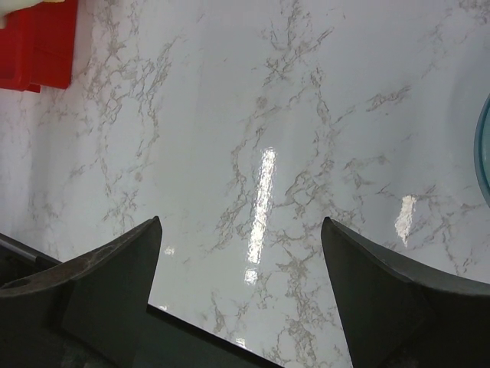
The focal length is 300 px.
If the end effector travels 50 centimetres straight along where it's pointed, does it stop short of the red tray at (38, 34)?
No

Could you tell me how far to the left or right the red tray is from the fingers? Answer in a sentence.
In the left-right direction, the red tray is displaced from the claw by 26.1 centimetres to the left.

